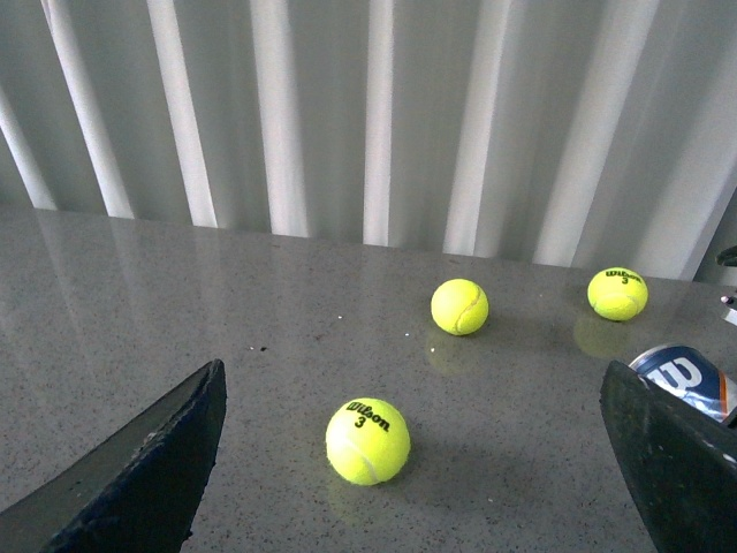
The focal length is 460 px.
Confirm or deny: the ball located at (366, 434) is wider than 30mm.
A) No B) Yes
B
